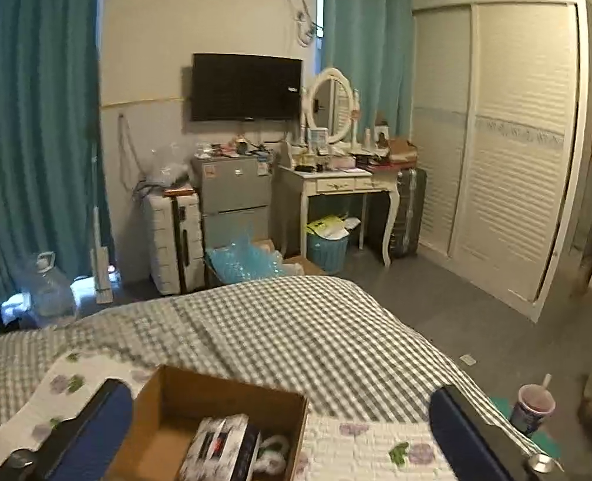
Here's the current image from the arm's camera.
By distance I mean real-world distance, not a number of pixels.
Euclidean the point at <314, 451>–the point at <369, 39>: 2.70 m.
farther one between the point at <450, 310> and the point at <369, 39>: The point at <369, 39>.
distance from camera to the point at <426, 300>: 2.16 m.
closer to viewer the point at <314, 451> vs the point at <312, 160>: The point at <314, 451>.
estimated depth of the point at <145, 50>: 1.84 m.
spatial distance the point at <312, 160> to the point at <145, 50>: 1.26 m.
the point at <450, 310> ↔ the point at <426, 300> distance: 0.17 m.
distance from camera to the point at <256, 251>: 1.82 m.
